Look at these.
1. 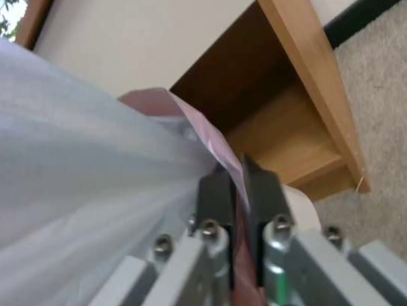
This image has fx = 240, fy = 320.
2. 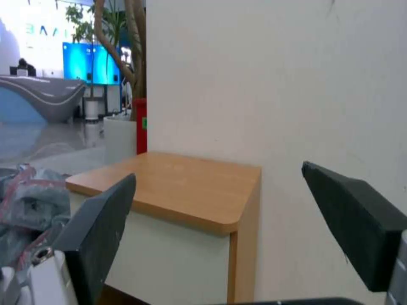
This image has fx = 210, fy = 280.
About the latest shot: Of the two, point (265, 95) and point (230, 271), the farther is point (265, 95).
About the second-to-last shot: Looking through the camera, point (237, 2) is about 26 centimetres away.
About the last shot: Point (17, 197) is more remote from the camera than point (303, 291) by 12 centimetres.
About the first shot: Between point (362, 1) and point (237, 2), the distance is 45 centimetres.
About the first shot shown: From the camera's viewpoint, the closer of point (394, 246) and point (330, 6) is point (394, 246).
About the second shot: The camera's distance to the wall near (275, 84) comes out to 60 centimetres.
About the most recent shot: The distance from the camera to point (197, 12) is 65 centimetres.
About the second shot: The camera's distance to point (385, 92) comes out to 51 centimetres.
